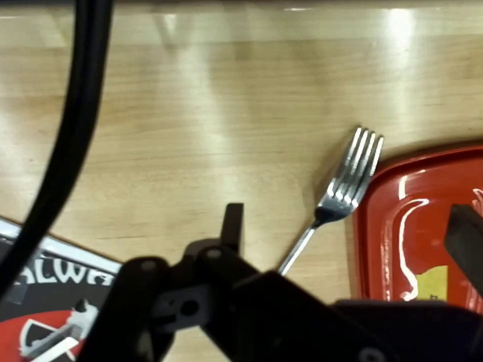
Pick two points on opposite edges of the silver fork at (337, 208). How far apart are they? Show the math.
True span ≈ 2.2 cm
Opposite edges: (320, 199), (348, 214)
Span in pixels = √((348 - 320)² + (214 - 199)²) = 32 px
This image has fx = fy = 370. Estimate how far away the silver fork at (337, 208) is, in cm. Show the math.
Depth = focal length · true span / span in pixels = 370 · 2.2 / 32 = 25.4 cm
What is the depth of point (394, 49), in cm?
22.1
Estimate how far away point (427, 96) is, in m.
0.237
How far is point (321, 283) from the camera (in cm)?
31.0
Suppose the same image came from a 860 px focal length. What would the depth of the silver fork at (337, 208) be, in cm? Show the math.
Depth = focal length · true span / span in pixels = 860 · 2.2 / 32 = 59.1 cm
